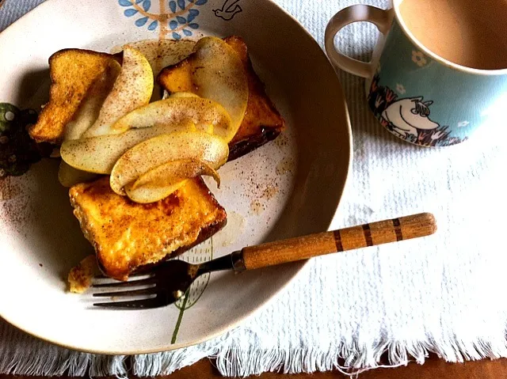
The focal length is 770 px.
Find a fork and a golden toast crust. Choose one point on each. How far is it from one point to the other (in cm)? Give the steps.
Fork: at (258, 258), depth: about 39.7 cm
Golden toast crust: at (143, 224), depth: about 41.8 cm
Gap across the image: about 6.5 cm
Depth gap = 41.8 - 39.7 = 2.1 cm
Total distance = sqrt(gap across the image^2 + depth gap^2) = sqrt(6.5^2 + 2.1^2) = 6.8 cm
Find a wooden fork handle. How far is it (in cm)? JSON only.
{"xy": [338, 240], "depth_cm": 39.6}
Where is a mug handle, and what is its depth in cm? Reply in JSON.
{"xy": [346, 20], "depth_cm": 42.4}
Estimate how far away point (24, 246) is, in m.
0.421
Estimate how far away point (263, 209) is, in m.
0.440
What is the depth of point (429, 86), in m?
0.407
